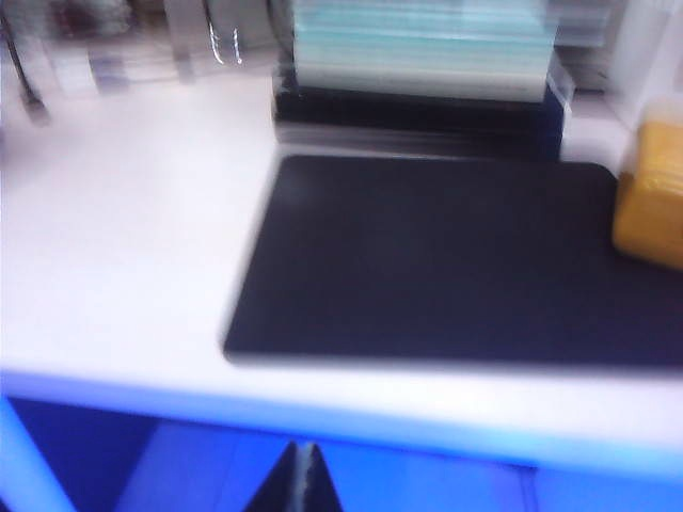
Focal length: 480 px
depth of the spot at pixel column 483, row 419: 25 centimeters
the spot at pixel column 92, row 136 ↔ the black mat located at column 427, row 260 distance: 38 centimeters
depth to the black mat located at column 427, row 260: 35 centimeters
line length the spot at pixel column 483, row 419 to the spot at pixel column 472, row 436: 1 centimeter
dist the spot at pixel column 231, row 275 to the spot at pixel column 520, row 289: 20 centimeters
closer to viewer the spot at pixel column 462, row 75 vs the spot at pixel column 520, row 289: the spot at pixel column 520, row 289
nearest to cam (the spot at pixel column 472, row 436|the spot at pixel column 231, row 275): the spot at pixel column 472, row 436
range the spot at pixel column 462, row 75 to the spot at pixel column 473, row 115: 4 centimeters
